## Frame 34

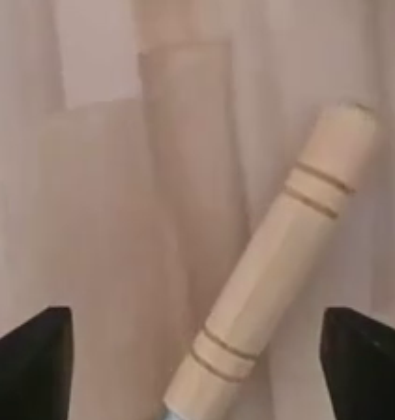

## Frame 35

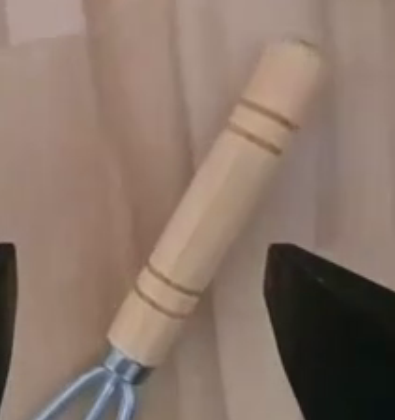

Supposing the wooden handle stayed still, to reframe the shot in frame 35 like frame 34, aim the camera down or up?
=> Up.
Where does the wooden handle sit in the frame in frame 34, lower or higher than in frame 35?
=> Lower.
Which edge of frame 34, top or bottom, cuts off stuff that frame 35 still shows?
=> Bottom.
